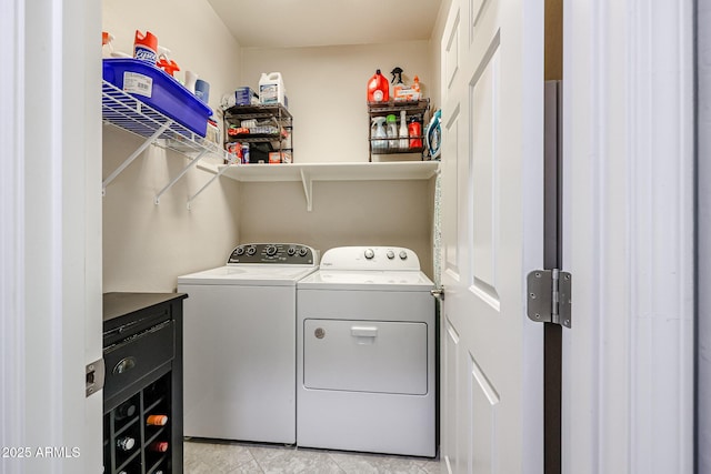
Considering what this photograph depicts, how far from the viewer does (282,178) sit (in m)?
2.63

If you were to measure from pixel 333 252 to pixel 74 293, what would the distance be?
186 centimetres

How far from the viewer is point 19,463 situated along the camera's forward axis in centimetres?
51

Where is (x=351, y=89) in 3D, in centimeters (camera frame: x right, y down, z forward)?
(-3, -116, 266)

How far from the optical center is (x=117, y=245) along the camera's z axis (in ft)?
4.73

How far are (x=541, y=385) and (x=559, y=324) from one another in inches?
4.5

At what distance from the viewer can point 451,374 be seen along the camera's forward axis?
4.07 feet

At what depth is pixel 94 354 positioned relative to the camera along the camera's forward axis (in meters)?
0.63

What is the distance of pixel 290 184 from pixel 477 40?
6.53ft

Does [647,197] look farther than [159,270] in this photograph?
No

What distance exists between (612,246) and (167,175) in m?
1.95

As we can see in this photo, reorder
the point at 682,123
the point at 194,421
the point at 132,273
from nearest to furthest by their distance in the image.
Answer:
1. the point at 682,123
2. the point at 132,273
3. the point at 194,421

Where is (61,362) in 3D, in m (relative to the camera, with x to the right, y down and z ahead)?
(-0.47, 0.20, 0.54)

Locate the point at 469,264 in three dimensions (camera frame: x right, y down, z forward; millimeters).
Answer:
(333, 81, 988)

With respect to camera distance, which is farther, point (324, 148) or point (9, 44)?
point (324, 148)

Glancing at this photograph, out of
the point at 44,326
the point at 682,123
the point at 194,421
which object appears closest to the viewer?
the point at 682,123

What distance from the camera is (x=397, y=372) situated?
1754mm

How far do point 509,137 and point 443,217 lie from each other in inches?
29.3

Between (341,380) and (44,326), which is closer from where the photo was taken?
(44,326)

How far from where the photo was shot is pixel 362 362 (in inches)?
69.8

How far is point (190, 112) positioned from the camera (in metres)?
1.42

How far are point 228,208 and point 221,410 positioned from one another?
1.36 m

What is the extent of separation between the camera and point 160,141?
1688mm
